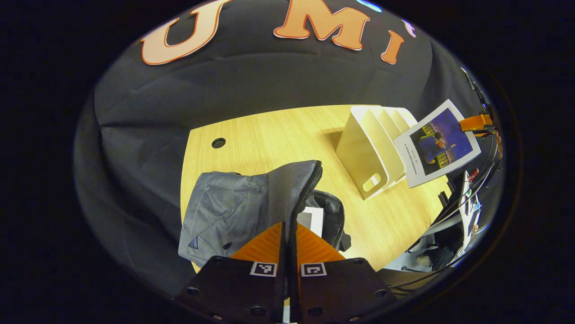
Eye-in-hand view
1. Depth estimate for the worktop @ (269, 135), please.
54 cm
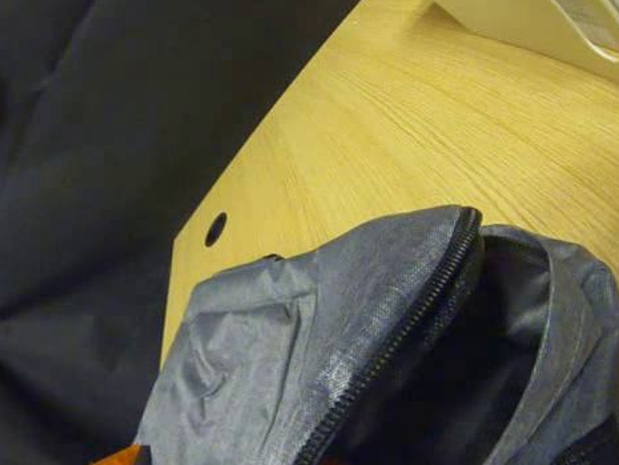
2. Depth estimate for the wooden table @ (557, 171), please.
21 cm
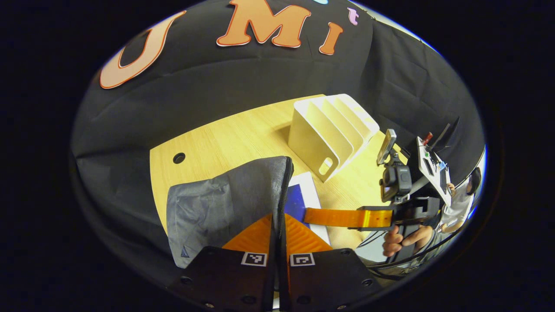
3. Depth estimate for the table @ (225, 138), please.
53 cm
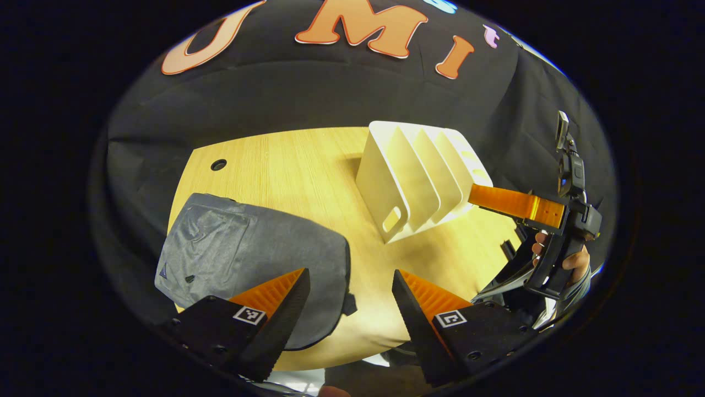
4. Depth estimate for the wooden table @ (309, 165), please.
51 cm
